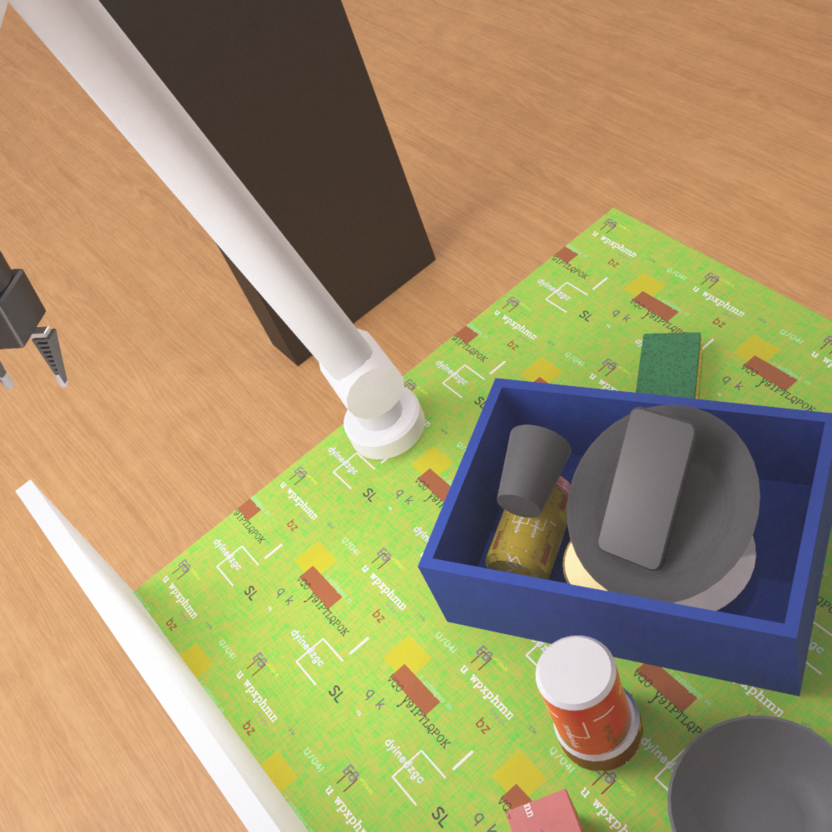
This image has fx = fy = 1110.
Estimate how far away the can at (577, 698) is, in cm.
102.5
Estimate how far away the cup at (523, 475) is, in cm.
119.5
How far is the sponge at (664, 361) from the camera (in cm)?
134.7
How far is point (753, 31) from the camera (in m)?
2.770
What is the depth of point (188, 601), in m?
1.369
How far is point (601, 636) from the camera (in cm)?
113.4
